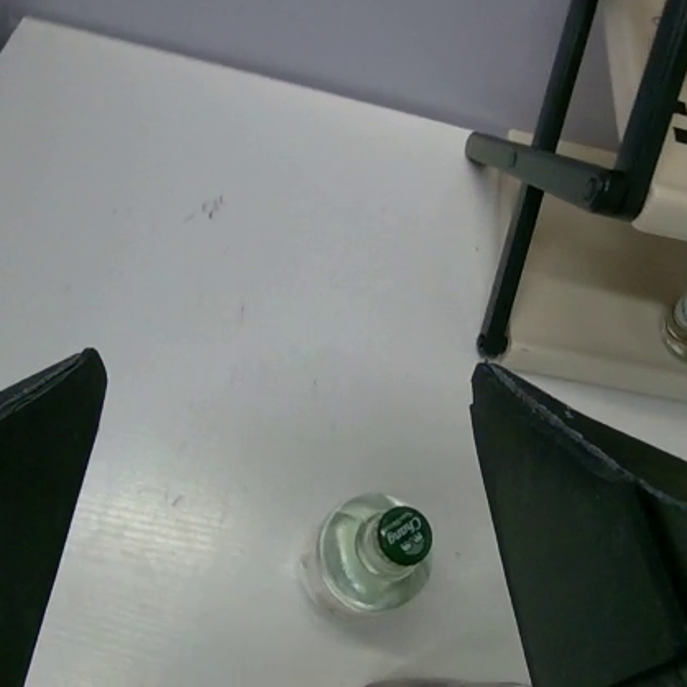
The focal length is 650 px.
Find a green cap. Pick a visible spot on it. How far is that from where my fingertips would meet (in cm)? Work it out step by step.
Where the fingertips would meet: pixel (286, 373), depth ≈ 14.9 cm
Green cap: pixel (403, 531), depth ≈ 30.3 cm
Forward = object depth − fingertip depth = 30.3 − 14.9 = 15.4 cm
Right of the fingertips ≈ 4.9 cm
Down from the fingertips ≈ 9.3 cm
Distance = √(forward² + right² + down²) = √(15.4² + 4.9² + 9.3²) = 18.6 cm
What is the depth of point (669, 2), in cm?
33.7
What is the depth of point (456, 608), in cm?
44.9
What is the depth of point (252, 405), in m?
0.497
